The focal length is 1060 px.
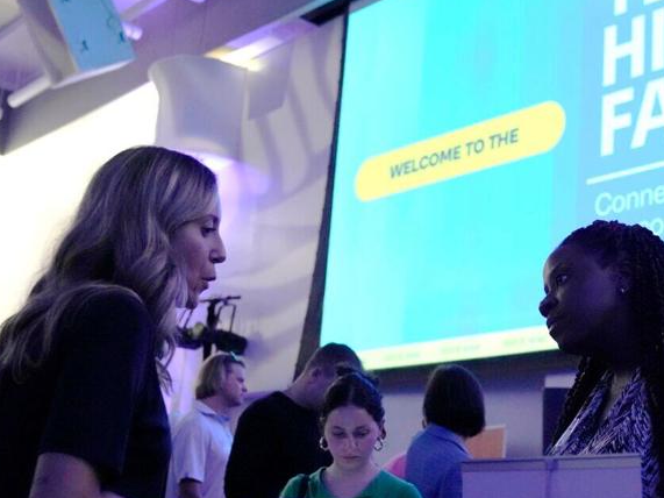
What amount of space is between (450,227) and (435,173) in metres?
0.34

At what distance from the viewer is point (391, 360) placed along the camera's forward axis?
201 inches

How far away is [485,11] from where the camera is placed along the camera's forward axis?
5081 millimetres

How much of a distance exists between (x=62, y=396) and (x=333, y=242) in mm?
4659

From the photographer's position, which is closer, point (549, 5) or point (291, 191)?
point (549, 5)

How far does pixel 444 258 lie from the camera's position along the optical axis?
192 inches

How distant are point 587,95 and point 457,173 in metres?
0.84

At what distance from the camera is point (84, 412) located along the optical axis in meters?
1.05

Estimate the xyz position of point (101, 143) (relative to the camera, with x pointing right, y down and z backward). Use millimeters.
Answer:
(-1785, -817, -8702)

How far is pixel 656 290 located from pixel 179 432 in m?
2.61

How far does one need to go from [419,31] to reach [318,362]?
9.11 ft

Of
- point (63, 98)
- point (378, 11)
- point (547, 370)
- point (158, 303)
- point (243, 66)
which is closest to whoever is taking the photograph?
point (158, 303)

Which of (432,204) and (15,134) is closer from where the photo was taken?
(432,204)

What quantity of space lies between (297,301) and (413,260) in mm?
1212

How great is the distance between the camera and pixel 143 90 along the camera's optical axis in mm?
8148

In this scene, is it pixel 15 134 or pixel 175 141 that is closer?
pixel 175 141

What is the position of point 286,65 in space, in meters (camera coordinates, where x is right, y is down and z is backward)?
(-0.27, -1.14, -6.78)

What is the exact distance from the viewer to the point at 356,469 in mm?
2514

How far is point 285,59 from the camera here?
22.4ft

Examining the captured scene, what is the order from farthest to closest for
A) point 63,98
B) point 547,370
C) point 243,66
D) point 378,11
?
point 63,98 > point 243,66 > point 378,11 > point 547,370

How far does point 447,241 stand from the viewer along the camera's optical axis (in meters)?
4.89

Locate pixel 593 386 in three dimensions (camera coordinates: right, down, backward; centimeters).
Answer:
(36, 19, -142)

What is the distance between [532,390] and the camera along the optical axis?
453 cm
